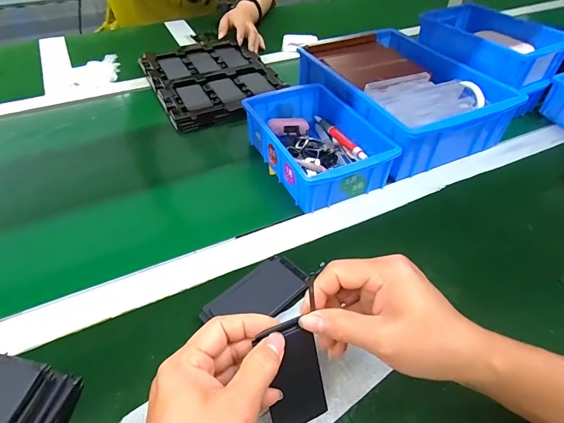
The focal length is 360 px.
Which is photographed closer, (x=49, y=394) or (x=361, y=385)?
(x=49, y=394)

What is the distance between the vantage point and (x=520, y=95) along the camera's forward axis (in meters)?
0.478

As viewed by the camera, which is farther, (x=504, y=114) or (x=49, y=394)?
(x=504, y=114)

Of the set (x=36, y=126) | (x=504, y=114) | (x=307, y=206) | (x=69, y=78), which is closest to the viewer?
(x=307, y=206)

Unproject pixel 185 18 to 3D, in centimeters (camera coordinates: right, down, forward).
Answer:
(-24.0, -47.9, 89.9)

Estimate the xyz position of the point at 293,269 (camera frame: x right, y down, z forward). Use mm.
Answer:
(12, 58, 361)

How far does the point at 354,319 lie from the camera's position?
0.783 ft

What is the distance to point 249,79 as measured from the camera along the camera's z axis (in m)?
0.657

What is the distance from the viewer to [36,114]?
0.569 m

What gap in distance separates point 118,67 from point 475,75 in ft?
2.069

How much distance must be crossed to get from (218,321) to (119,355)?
0.137m

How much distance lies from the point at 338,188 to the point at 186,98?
1.058ft

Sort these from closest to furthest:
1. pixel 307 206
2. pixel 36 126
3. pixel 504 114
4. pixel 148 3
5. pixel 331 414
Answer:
pixel 331 414 < pixel 307 206 < pixel 504 114 < pixel 36 126 < pixel 148 3

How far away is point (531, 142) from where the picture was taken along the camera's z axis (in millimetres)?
583

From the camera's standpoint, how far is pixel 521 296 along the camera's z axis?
1.324 ft

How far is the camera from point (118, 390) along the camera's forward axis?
11.59 inches

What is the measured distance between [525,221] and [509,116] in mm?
153

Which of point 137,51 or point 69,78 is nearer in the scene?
point 69,78

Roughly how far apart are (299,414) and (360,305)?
94mm

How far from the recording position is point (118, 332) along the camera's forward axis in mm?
332

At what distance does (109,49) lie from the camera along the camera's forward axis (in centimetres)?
76.9

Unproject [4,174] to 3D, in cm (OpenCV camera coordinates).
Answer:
(-37.3, -5.0, 48.7)

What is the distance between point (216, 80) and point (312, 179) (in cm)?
35.1
